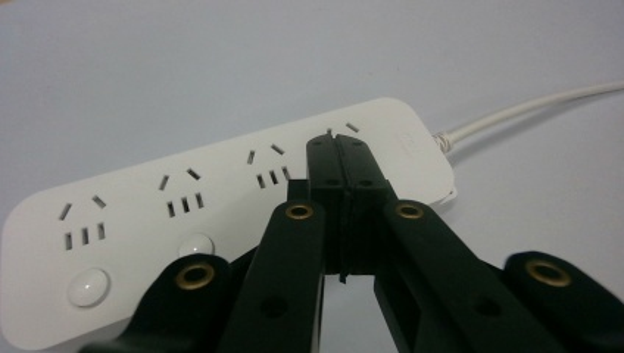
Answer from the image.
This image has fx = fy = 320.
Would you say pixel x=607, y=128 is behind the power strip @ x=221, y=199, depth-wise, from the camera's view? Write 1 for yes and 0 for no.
1

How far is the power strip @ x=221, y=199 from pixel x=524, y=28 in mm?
297 mm

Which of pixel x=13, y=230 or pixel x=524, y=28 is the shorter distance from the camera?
pixel x=13, y=230

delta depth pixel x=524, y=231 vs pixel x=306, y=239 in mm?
118 mm

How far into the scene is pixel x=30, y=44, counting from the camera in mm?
226 mm

